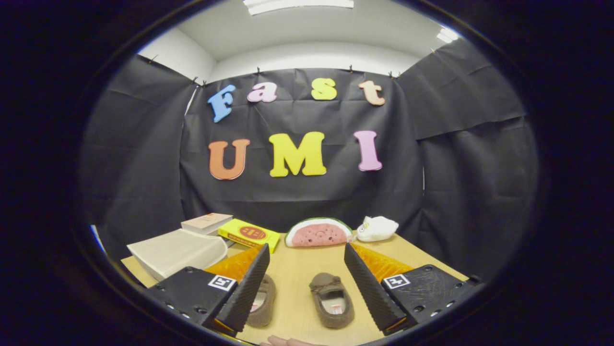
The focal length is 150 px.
[INFO] the yellow book at pixel (249, 234) depth value (centimetres): 59.1
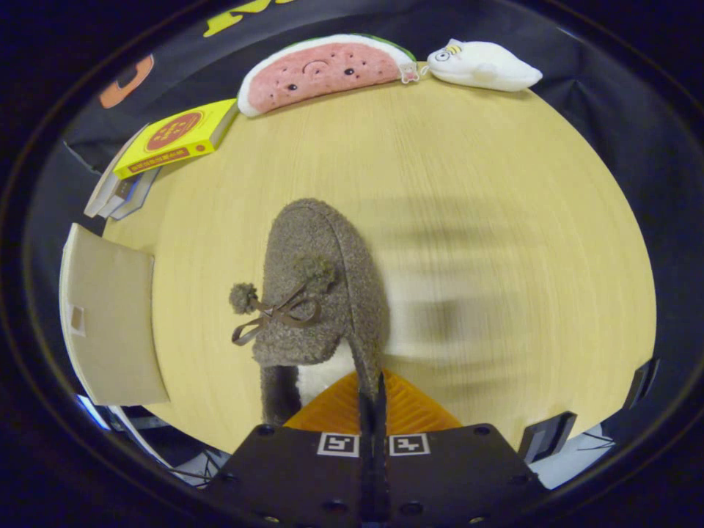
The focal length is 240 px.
[INFO] the round wooden table at pixel (490, 182) depth value (centimetres): 19.8
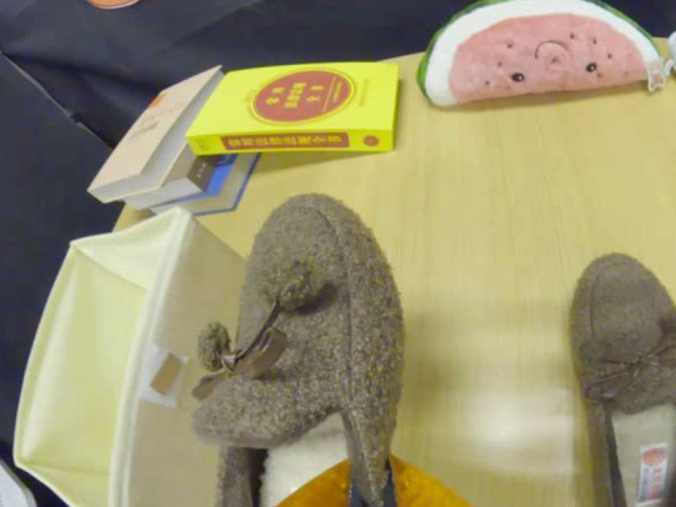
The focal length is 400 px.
[INFO] the pale cream fabric storage box at pixel (99, 375) depth value (centimetres): 35.3
